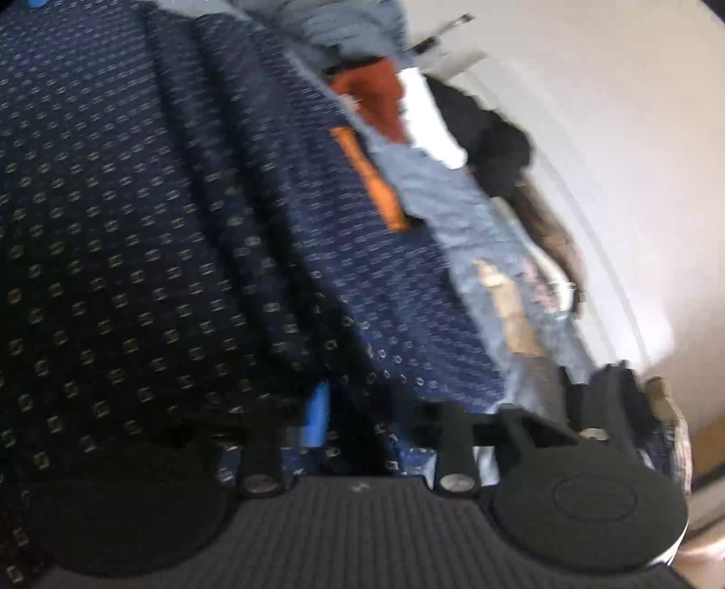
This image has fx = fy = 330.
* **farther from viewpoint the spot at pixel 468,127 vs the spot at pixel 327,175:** The spot at pixel 468,127
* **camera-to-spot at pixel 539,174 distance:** 1268 mm
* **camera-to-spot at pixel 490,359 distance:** 278 mm
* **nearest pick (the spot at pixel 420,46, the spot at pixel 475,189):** The spot at pixel 475,189
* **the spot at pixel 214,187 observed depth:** 153 mm
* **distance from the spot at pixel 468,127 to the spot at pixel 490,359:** 1061 mm
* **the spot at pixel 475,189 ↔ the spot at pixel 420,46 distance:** 1194 mm
